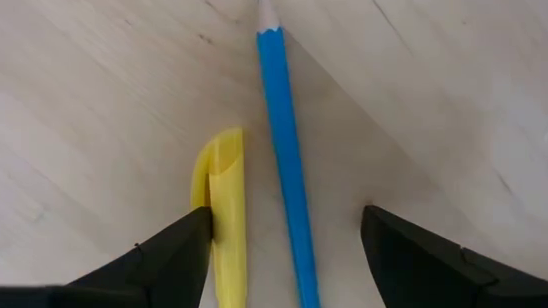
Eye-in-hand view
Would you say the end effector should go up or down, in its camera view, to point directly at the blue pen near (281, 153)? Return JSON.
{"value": "up"}
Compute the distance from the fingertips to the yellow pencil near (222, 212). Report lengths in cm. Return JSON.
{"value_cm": 2.2}
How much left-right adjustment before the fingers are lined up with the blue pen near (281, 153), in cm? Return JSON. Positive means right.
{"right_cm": -0.2}
